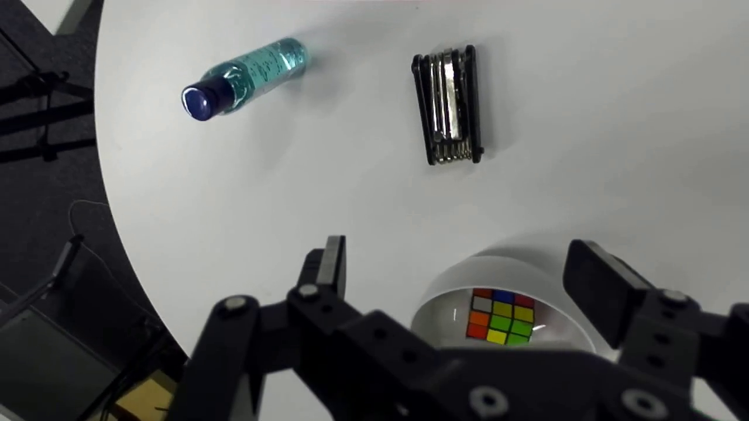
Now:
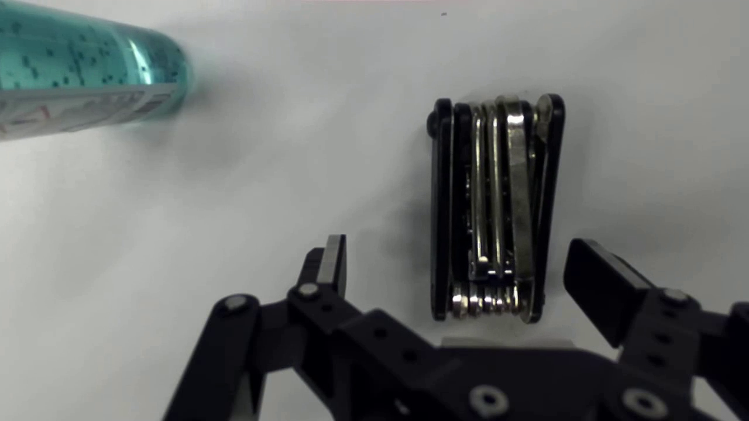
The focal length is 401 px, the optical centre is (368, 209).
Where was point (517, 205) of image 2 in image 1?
[450, 105]
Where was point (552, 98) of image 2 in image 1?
[467, 47]
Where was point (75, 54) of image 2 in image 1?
[262, 70]
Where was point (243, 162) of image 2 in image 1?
[334, 95]
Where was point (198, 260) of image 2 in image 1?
[321, 145]
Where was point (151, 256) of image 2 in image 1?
[300, 145]
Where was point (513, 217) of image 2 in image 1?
[449, 111]
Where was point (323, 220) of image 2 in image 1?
[375, 120]
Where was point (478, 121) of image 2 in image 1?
[431, 66]
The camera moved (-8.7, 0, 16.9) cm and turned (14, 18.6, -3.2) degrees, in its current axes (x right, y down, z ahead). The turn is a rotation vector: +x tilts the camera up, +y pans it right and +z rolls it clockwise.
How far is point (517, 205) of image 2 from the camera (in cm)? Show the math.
Match in image 1: (450, 105)
Lens distortion: small
Without the rotation = (450, 105) rotated by (-14, -18.6, 3.2) degrees = (320, 208)
Disparity in x = 320 - 517 = -197 px
Pixels from centre = 320 - 368 = -48 px
Depth = (focal length × move right - pixels from centre × move ahead) / disparity = (401 × (-8.7) - (-48) × 16.9) / (-197) = (-3488.7 - (-811.2)) / (-197) = -2677.5 / (-197) = 13.6 cm
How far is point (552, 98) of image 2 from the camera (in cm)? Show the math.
Match in image 1: (467, 47)
Lens distortion: small
Without the rotation = (467, 47) rotated by (-14, -18.6, 3.2) degrees = (338, 158)
Disparity in x = 338 - 552 = -214 px
Pixels from centre = 338 - 368 = -30 px
Depth = (focal length × move right - pixels from centre × move ahead) / disparity = (401 × (-8.7) - (-30) × 16.9) / (-214) = (-3488.7 - (-507)) / (-214) = -2981.7 / (-214) = 13.9 cm
